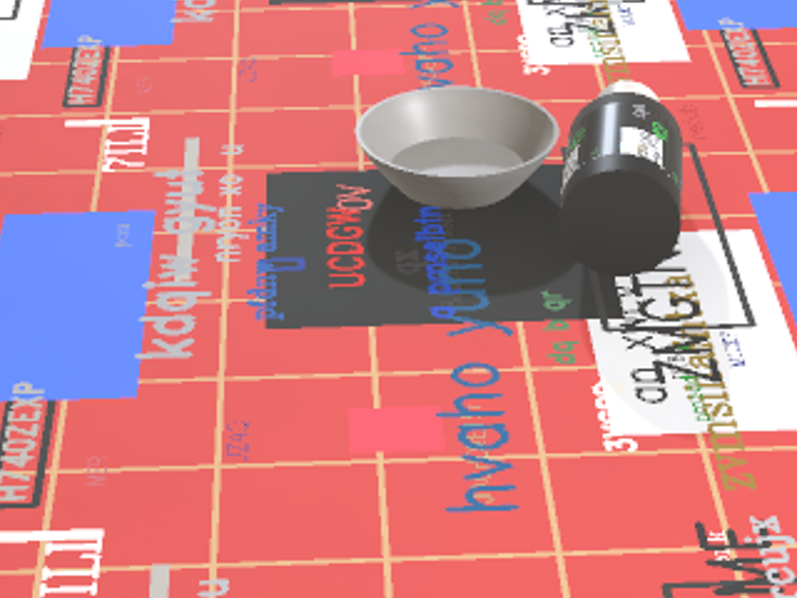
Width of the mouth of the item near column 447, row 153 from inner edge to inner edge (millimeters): 87
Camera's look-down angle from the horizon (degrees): 31
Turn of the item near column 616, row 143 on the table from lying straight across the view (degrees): 83
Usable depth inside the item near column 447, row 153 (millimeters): 19
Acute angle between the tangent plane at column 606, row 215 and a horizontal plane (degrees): 90
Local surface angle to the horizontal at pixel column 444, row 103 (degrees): 58
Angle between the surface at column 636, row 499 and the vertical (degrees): 90
